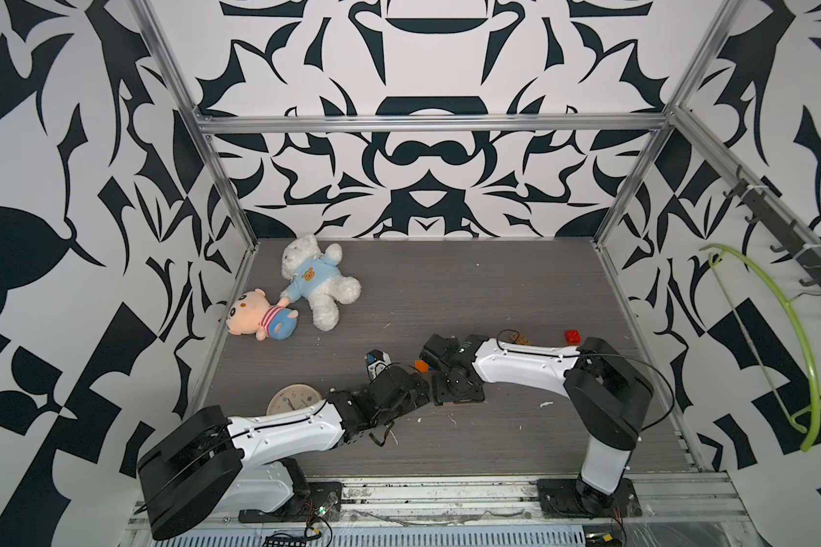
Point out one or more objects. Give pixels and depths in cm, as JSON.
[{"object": "white cable duct", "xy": [523, 537], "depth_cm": 72.0}, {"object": "aluminium frame", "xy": [365, 501], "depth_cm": 76.3}, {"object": "pink doll plush toy", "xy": [277, 321], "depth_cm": 94.5}, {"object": "white teddy bear blue shirt", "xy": [325, 287], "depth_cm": 101.8}]
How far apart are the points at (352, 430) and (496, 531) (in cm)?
38.6
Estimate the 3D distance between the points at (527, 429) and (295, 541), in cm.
54.1
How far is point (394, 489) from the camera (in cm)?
76.8
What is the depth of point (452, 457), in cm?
81.2
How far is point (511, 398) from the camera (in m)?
0.900
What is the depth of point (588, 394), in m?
0.483
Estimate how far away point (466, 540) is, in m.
0.714
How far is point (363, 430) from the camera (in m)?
0.615
